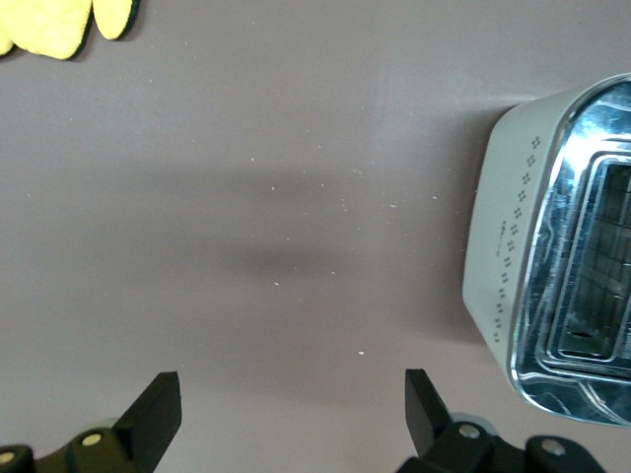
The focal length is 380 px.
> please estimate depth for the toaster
approximately 261mm
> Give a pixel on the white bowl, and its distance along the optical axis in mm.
not in view
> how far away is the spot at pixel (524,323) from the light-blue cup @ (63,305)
not in frame
